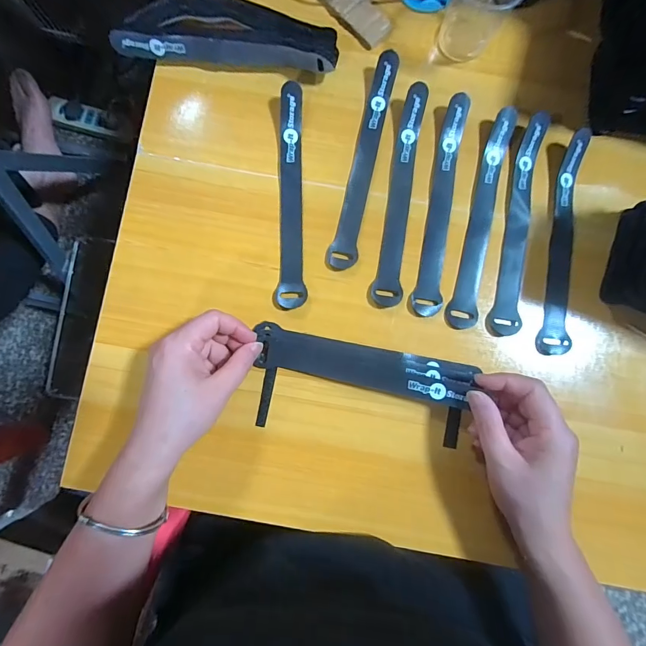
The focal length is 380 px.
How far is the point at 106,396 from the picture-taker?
1.069ft

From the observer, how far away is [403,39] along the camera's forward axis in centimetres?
38.1

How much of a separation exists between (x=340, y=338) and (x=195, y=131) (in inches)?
9.67

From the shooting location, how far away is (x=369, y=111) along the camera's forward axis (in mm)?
363

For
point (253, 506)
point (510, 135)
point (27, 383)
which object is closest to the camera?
point (253, 506)

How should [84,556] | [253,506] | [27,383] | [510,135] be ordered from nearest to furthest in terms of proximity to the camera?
[84,556] → [253,506] → [510,135] → [27,383]

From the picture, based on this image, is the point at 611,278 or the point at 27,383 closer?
the point at 611,278

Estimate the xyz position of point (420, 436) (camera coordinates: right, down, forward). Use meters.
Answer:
(0.084, 0.097, 0.323)

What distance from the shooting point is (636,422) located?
0.34 m

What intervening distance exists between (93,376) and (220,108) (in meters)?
0.28

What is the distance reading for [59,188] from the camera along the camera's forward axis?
83.3cm

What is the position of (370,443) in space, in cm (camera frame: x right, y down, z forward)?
(4.1, 10.3, 32.4)

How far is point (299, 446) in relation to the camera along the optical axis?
1.069 feet

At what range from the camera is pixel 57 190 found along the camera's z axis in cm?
83.2

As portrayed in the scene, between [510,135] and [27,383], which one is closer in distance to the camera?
[510,135]

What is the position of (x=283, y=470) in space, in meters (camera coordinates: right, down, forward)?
(-0.034, 0.126, 0.323)

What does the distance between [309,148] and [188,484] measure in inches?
12.41

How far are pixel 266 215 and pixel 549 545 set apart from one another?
13.38 inches

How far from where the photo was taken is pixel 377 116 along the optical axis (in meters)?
0.36

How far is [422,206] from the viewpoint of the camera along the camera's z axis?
34.8 centimetres

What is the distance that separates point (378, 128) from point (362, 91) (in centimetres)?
4.3

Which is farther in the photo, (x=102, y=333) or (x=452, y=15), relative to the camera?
(x=452, y=15)

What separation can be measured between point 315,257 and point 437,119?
0.602 feet
